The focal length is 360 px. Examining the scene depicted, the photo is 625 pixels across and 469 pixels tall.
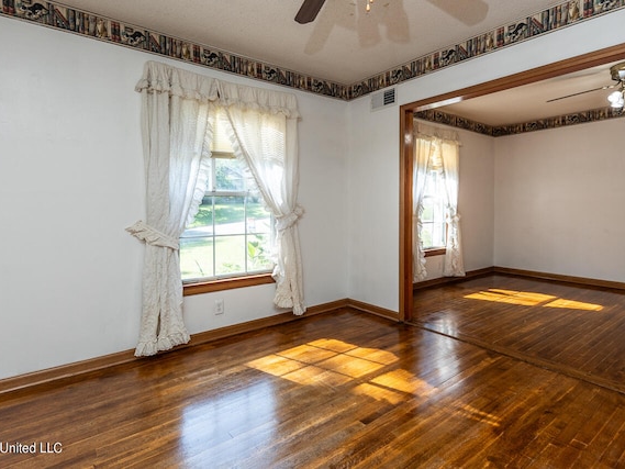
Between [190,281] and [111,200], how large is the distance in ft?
3.30

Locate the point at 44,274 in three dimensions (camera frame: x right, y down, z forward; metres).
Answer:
(-2.01, 0.30, 2.76)

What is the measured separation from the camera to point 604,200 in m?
5.60

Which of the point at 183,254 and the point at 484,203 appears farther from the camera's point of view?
the point at 484,203

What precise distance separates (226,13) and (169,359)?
2855mm

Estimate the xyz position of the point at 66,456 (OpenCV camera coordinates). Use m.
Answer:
(-1.29, 1.16, 1.93)

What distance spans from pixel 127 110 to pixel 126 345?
1976 millimetres

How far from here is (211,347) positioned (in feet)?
11.1

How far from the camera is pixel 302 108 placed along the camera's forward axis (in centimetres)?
419

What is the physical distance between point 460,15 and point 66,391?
4087 mm

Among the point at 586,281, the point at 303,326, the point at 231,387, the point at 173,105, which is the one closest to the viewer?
the point at 231,387

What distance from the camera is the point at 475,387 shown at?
2588 mm

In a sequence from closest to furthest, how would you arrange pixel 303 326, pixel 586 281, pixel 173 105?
pixel 173 105, pixel 303 326, pixel 586 281

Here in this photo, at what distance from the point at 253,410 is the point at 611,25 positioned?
3.55 metres

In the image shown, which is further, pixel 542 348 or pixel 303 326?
pixel 303 326

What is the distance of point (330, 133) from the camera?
4481 mm

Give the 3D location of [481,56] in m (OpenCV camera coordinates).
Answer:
(1.50, -1.58, 3.20)

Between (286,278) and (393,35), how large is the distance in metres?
2.57

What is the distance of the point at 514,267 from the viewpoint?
22.1ft

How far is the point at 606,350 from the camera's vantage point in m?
3.16

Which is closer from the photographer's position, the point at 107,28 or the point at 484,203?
the point at 107,28

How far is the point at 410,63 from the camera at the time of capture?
381 cm

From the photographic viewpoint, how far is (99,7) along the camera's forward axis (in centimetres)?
277
